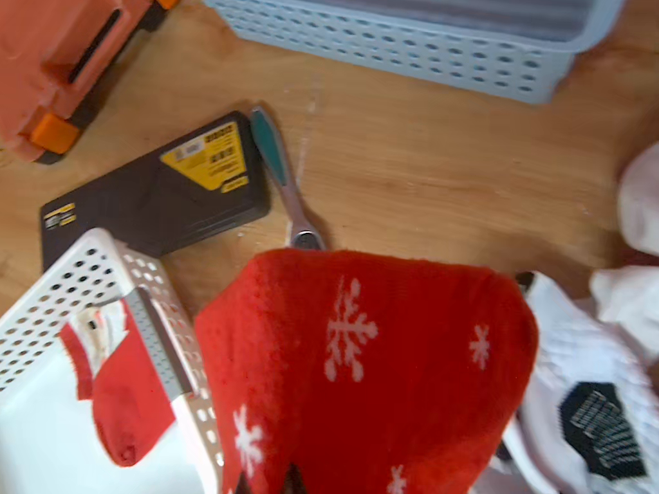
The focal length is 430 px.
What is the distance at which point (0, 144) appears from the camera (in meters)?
0.491

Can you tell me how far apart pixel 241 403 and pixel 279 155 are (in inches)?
11.92

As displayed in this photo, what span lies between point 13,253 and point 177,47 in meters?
0.287

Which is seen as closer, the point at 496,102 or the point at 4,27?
the point at 496,102

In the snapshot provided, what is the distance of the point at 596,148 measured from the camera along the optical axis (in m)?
0.311

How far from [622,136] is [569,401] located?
162 millimetres

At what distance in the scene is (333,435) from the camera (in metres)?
0.089

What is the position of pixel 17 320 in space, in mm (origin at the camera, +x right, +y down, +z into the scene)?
(-266, 58, 334)

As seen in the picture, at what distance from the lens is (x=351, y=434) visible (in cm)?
9.2

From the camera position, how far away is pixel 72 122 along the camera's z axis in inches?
16.96

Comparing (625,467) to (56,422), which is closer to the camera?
(625,467)

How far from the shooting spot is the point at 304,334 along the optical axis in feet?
0.285

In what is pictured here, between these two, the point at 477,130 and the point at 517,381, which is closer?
the point at 517,381

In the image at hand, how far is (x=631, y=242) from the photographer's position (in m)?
0.270

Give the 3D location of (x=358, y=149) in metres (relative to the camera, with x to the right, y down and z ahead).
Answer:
(0.020, -0.074, 0.357)

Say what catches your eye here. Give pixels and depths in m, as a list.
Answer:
- orange tool case [60, 14]: 0.411 m
- black case [157, 194]: 0.377 m
- ratchet wrench [280, 174]: 0.364 m

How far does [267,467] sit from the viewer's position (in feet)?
0.257

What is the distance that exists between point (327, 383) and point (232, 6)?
13.40 inches
